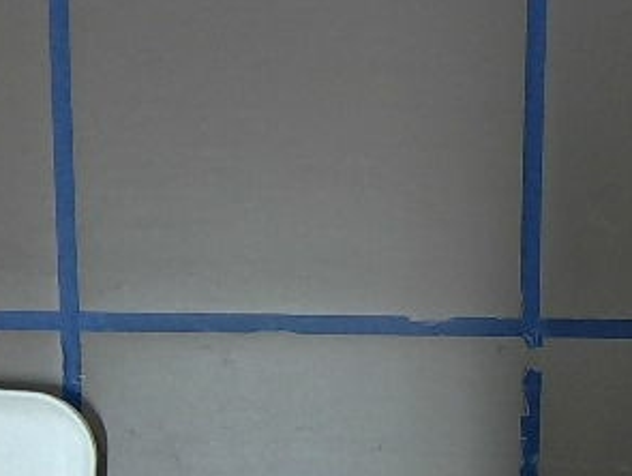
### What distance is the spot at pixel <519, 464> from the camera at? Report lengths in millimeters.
510 millimeters

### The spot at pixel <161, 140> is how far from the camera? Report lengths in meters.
0.52 meters

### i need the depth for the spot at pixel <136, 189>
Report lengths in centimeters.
52 centimeters

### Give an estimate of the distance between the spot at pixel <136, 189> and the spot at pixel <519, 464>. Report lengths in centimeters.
24 centimeters

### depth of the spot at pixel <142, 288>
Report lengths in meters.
0.53 meters

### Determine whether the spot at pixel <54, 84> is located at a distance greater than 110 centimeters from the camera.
no

